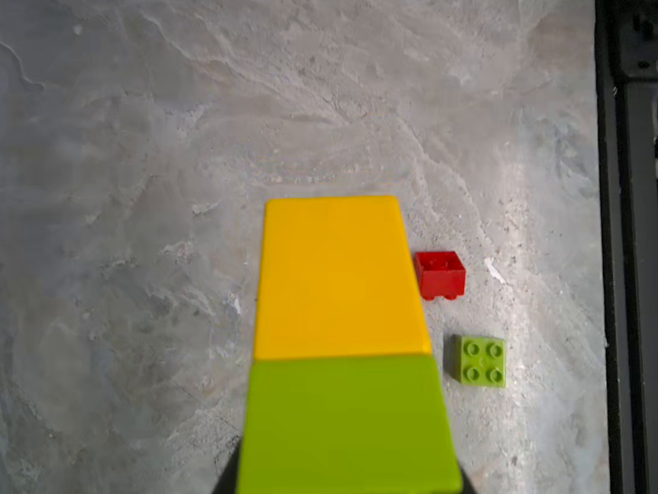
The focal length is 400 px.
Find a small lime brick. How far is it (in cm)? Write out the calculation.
Position in the image: (482, 351)
Opposite edges: (460, 361), (505, 361)
Size in the image = 505 - 460 = 45 px
Real size ≈ 3.2 cm
Distance = focal length × real size / size in the image = 400 × 3.2 / 45 = 28.4 cm
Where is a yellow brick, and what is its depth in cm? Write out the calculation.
Position in the image: (340, 299)
Opposite edges: (260, 279), (415, 275)
Size in the image = √((415 - 260)² + (279 - 275)²) = 155 px
Real size ≈ 3.1 cm
Distance = focal length × real size / size in the image = 400 × 3.1 / 155 = 8.0 cm
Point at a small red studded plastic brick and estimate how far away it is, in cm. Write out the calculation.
Position in the image: (438, 267)
Opposite edges: (439, 252), (440, 296)
Size in the image = √((440 - 439)² + (296 - 252)²) = 44 px
Real size ≈ 3.2 cm
Distance = focal length × real size / size in the image = 400 × 3.2 / 44 = 29.1 cm
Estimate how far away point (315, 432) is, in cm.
6.0
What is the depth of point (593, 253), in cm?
31.5
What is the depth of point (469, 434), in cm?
29.8
